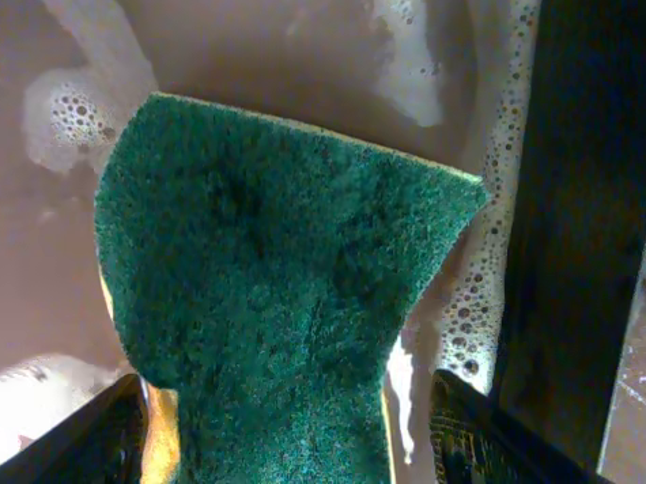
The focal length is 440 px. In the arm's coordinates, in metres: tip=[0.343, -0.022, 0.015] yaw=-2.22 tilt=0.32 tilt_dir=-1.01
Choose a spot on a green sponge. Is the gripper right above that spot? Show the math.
Green sponge: at (257, 292)
Going straight down, the gripper lands at: (286, 396)
Offset right in the image ≈ -0.006 m
Offset up in the image ≈ 0.023 m
Image right, in the arm's axes = (cos(yaw), sin(yaw)) = (cos(-2.22), sin(-2.22)) = (-0.605, -0.797)
Image up, in the arm's axes = (-sin(yaw), cos(yaw)) = (0.797, -0.605)
Move = offset right * image right + offset up * image up = -0.006 * (-0.605, -0.797) + 0.023 * (0.797, -0.605) = (0.022, -0.009) m
New position = tip + move = (0.343, -0.022) + (0.022, -0.009) = (0.365, -0.031) m
Distance to move = sqrt(0.022^2 + (-0.009)^2) = 0.024 m
Lined up (within 0.02 m)? 0.024 >= 0.02, so no
